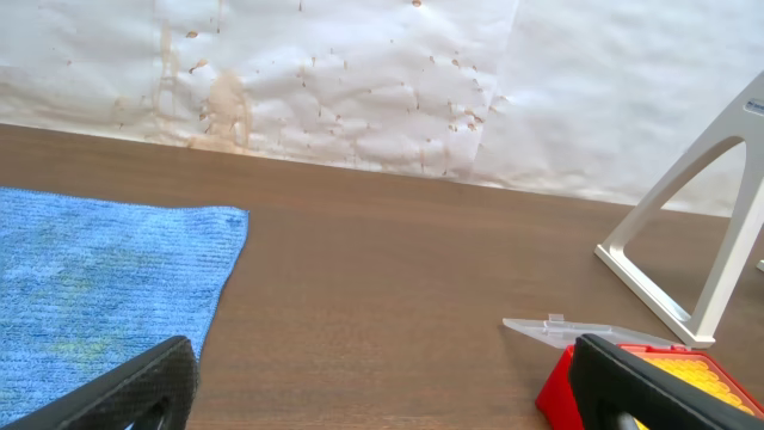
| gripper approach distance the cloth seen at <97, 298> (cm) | 15.8 |
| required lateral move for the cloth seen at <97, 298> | left |
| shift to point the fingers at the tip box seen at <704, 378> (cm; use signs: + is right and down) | 22.6, 14.9 |
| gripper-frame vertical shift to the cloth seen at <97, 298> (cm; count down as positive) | 11.9 |
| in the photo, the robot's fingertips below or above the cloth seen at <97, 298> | below |
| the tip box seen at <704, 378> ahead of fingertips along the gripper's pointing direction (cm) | 13.6 |
